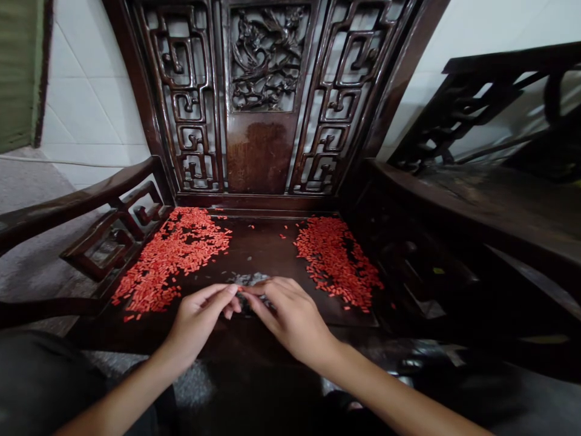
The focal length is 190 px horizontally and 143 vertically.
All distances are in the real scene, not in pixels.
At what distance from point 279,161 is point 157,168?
0.343 metres

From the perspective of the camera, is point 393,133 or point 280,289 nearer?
point 280,289

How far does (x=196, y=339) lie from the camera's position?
8.40 inches

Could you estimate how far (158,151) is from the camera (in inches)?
17.34

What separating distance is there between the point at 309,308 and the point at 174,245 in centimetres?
37.5

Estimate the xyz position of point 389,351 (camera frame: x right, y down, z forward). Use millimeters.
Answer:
(151, 282, 356)

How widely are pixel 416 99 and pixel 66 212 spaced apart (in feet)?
2.585

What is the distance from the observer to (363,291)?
441mm

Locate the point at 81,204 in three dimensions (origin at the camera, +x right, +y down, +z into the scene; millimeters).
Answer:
(-322, -28, 222)

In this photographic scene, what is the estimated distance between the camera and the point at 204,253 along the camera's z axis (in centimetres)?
44.0

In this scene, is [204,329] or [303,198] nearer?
[204,329]

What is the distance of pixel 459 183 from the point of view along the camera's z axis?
53.4 cm

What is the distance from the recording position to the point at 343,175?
598mm

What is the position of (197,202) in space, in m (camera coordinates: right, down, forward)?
(-0.313, -0.072, 0.588)

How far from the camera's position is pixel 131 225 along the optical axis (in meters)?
0.359

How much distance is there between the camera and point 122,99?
38.5 cm

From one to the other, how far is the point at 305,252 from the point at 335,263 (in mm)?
75

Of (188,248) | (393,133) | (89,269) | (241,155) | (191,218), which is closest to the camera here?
(89,269)

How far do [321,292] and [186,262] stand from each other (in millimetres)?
310

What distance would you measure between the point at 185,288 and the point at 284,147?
19.91 inches

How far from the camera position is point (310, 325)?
24.1 centimetres

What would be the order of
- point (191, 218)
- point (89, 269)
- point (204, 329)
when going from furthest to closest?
point (191, 218) > point (89, 269) > point (204, 329)
